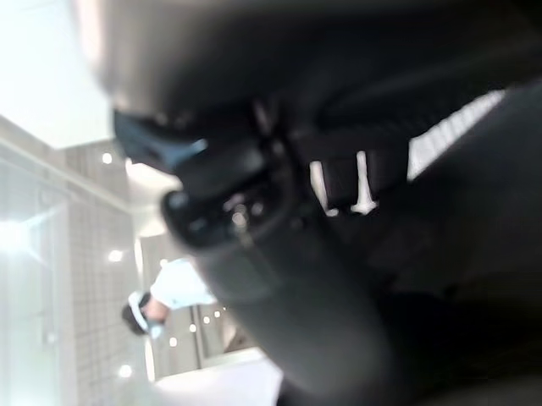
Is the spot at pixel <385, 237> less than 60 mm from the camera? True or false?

false

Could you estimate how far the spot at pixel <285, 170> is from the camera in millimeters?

66 mm

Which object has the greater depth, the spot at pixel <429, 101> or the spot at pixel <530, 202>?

the spot at pixel <530, 202>

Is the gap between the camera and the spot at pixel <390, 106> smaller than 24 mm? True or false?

false

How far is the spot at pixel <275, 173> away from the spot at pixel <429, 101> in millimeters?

39 mm

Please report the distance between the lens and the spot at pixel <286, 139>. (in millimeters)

66 mm

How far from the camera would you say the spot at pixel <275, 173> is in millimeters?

67 mm

